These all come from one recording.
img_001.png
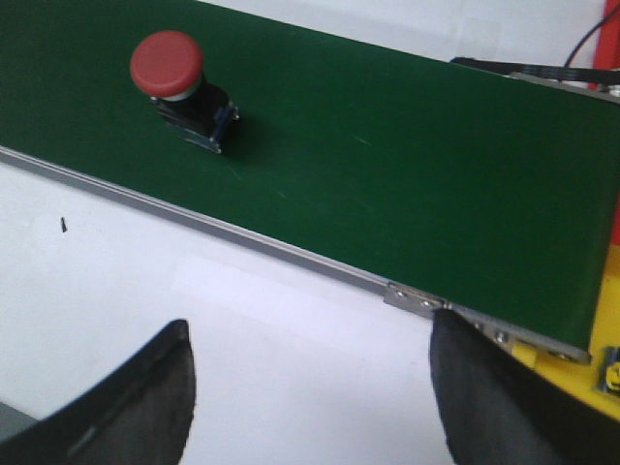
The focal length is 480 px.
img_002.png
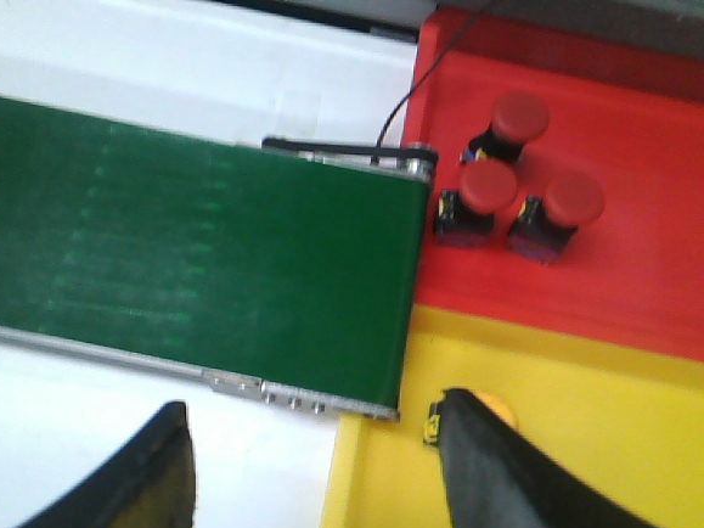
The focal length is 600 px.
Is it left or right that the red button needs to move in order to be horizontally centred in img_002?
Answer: left
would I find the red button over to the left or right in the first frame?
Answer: left
